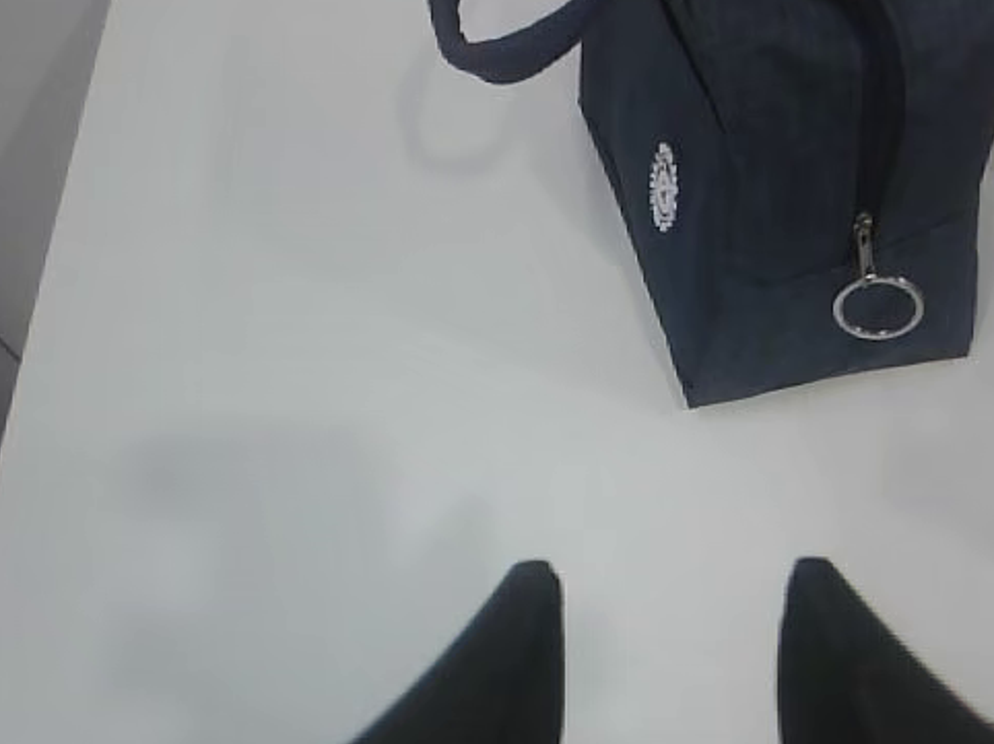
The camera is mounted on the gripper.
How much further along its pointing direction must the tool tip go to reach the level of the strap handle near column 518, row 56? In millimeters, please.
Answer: ~283 mm
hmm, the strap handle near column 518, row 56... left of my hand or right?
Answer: Left
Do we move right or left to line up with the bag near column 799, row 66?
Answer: Right
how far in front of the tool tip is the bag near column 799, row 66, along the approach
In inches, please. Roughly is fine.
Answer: ~9 in
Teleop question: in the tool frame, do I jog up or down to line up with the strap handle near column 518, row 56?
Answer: Up
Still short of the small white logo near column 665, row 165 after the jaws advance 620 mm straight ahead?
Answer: No
